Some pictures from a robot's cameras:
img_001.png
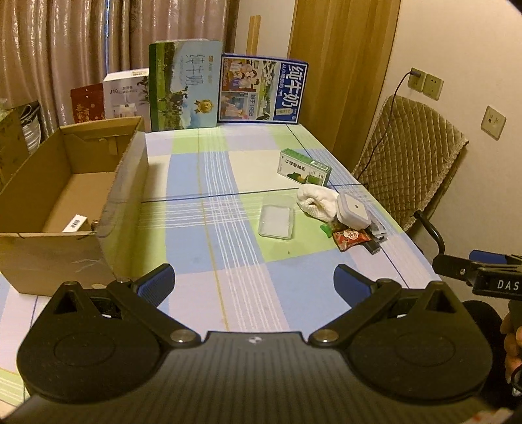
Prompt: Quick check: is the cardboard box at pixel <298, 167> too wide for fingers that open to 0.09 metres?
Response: Nope.

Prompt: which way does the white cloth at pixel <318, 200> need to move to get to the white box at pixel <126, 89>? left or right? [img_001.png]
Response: Left.

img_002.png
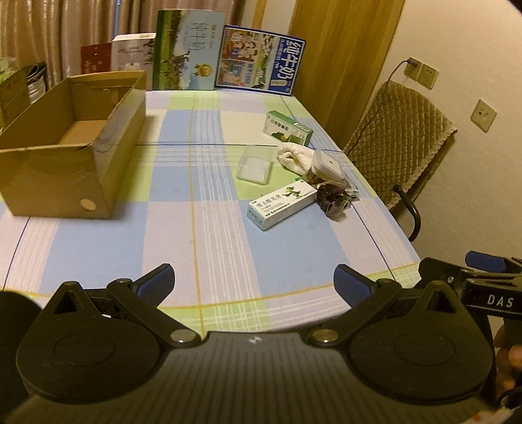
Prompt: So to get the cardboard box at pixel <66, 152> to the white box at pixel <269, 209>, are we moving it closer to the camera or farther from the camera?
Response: Farther.

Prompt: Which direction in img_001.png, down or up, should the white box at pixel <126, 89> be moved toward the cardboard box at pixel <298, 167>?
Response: Down.

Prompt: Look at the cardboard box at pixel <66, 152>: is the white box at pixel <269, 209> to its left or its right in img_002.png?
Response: Right.

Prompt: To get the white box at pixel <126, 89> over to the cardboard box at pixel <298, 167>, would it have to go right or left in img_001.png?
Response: Right.

